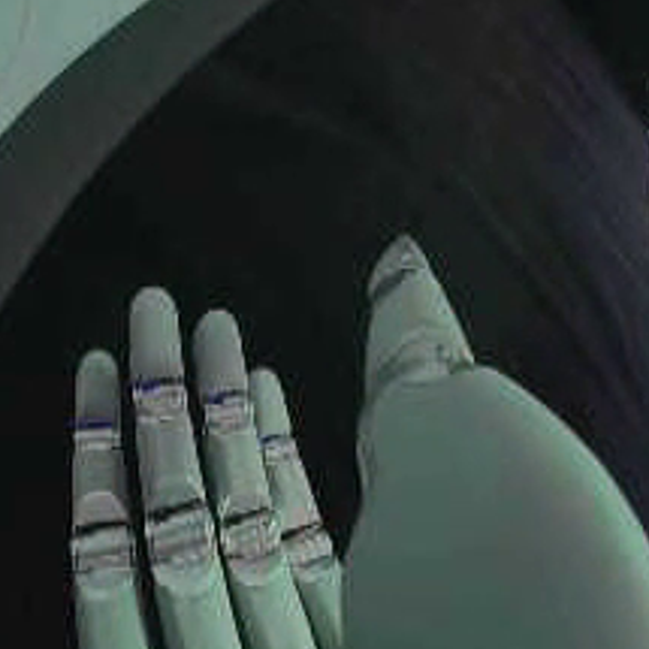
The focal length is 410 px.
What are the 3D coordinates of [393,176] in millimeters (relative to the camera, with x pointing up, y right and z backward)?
(286, 157, -953)

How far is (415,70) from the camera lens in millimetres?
1100

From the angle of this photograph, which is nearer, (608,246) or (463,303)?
(463,303)

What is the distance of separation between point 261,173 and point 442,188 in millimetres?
474

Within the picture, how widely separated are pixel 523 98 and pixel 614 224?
613 millimetres

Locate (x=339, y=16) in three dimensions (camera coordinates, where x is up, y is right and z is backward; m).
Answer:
(0.681, 0.018, -1.035)

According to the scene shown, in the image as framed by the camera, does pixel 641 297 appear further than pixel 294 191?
Yes

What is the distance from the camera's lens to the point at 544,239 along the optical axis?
3.874 ft

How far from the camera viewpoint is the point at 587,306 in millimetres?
1217

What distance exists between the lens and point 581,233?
4.297 ft

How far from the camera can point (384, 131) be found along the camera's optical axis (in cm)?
98.0

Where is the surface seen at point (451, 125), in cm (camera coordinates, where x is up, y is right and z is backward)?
(47.1, 34.5, -110.4)

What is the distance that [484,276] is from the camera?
1.01m

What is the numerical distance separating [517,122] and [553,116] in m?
0.32

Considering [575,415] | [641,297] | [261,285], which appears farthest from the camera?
[641,297]

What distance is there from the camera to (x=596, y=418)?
1100 millimetres

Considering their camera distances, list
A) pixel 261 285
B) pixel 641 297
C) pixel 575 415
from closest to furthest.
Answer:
pixel 261 285 < pixel 575 415 < pixel 641 297

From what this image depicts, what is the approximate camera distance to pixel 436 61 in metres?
1.16

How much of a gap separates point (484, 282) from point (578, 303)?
18.33 inches

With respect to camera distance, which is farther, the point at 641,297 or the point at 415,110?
the point at 641,297

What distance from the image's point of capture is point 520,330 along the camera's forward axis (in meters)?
1.02

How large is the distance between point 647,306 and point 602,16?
65.86 inches

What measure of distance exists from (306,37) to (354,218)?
16.73 inches
